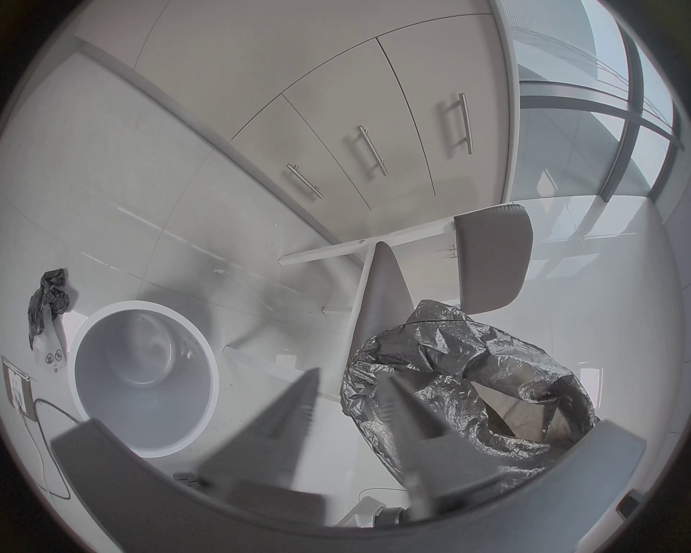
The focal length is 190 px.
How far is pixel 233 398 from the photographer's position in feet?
1.516

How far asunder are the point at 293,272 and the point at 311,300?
160mm

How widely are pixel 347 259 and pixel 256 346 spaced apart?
28.75 inches

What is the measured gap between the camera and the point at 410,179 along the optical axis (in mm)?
484

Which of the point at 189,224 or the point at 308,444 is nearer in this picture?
the point at 189,224

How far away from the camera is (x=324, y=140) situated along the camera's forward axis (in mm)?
403

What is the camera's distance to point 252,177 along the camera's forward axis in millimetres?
592

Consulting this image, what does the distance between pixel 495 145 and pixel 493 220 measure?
0.203 meters

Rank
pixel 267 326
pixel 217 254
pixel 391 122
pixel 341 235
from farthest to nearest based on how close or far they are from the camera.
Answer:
pixel 341 235
pixel 267 326
pixel 217 254
pixel 391 122

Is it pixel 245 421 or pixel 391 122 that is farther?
pixel 245 421

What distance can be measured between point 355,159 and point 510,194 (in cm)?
48.0

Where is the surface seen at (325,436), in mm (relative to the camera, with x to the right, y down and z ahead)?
(-103, 826, 777)

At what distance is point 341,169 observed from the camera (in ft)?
1.593

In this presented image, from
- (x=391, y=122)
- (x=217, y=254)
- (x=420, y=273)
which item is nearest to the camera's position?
(x=391, y=122)

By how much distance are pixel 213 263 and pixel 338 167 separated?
0.453 m

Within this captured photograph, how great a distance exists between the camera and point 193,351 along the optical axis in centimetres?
25.7

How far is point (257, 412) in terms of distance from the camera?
0.525m

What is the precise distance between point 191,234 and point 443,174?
717 millimetres

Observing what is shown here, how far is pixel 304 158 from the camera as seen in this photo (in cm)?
46.0

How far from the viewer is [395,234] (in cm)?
44.6

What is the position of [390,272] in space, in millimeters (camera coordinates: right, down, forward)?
(101, -10, 411)

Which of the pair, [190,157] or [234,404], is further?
[234,404]

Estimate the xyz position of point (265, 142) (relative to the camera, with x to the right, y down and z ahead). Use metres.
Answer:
(-0.215, -0.363, 0.410)
